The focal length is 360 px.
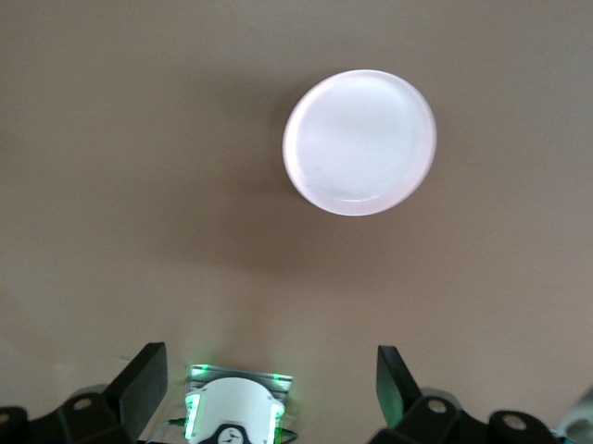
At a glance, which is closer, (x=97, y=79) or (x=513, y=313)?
(x=97, y=79)

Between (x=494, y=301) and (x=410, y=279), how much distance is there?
149 millimetres

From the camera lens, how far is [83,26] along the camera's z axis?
39.5cm

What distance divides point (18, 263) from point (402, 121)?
0.596 metres

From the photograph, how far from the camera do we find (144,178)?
1.572 feet

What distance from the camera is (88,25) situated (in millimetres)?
394

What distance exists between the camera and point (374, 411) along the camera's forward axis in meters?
0.710

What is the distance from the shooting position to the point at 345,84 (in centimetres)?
42.3

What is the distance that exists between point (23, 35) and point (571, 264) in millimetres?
789

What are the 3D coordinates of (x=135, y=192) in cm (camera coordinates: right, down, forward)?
(-22.3, -4.2, 48.9)

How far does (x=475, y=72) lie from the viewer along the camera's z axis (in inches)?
16.48

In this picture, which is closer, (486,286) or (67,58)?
(67,58)

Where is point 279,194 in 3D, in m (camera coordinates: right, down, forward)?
(-0.026, -0.040, 0.492)

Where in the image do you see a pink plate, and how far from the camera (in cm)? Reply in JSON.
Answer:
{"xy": [359, 141], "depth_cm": 45.7}

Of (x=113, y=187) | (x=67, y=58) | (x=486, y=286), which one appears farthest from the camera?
(x=486, y=286)

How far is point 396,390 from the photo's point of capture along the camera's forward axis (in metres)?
0.119

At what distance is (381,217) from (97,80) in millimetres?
399

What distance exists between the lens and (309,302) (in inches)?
22.81
